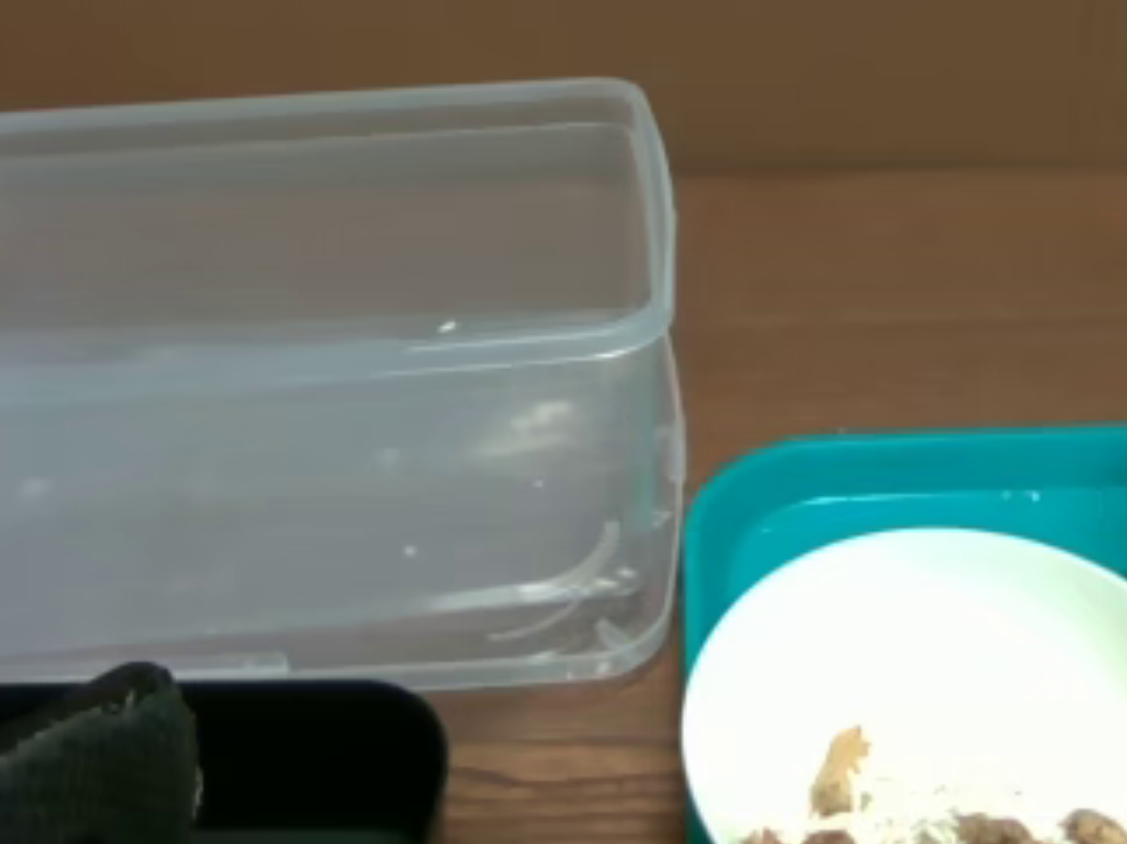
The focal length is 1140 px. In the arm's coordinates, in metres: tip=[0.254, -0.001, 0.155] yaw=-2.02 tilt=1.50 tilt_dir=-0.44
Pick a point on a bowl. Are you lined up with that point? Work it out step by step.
Bowl: pixel (964, 635)
Spot straight below the gripper: below the picture
Offset right in the picture ≈ 0.056 m
Offset up in the picture ≈ 0.146 m
Picture right, in the arm's axes = (cos(yaw), sin(yaw)) = (cos(-2.02), sin(-2.02)) = (-0.434, -0.901)
Picture up, in the arm's axes = (-sin(yaw), cos(yaw)) = (0.901, -0.434)
Move = offset right × picture right + offset up × picture up = 0.056 × (-0.434, -0.901) + 0.146 × (0.901, -0.434) = (0.107, -0.114) m
New position = tip + move = (0.254, -0.001) + (0.107, -0.114) = (0.361, -0.115) m
Length of the move = √(0.107² + (-0.114)²) = 0.156 m
Lined up (within 0.02 m)? 0.156 ≥ 0.02, so no
